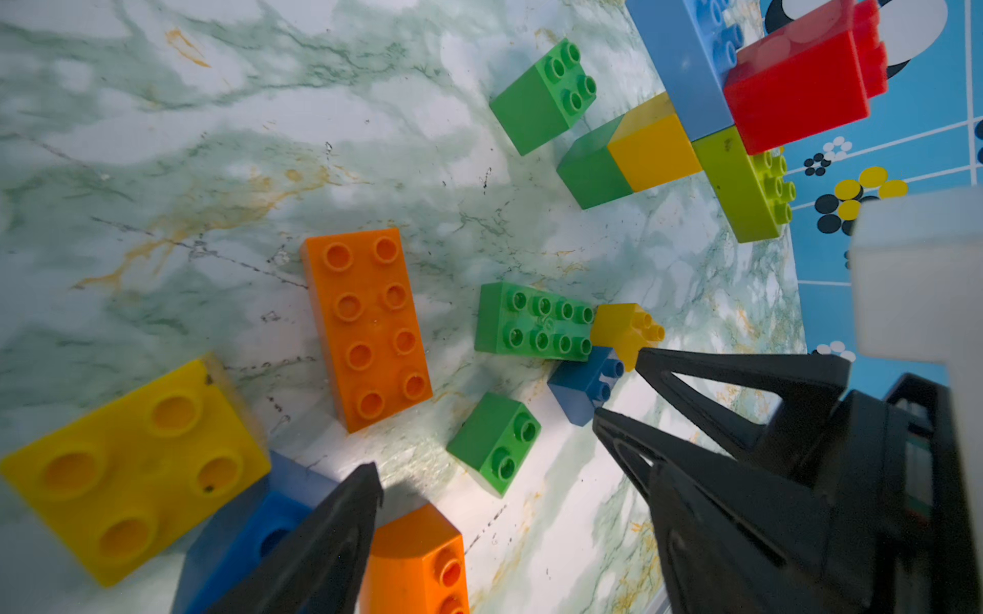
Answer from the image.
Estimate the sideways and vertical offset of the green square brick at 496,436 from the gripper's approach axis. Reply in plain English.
The sideways and vertical offset from the gripper's axis to the green square brick at 496,436 is 4 millimeters left and 29 millimeters down.

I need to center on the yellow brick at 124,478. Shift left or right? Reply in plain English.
To center on the yellow brick at 124,478, the arm must translate left.

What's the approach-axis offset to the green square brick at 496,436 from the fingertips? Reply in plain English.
To be level with the green square brick at 496,436, the gripper must still advance 41 millimeters.

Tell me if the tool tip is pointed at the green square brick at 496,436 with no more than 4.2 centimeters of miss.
Yep.

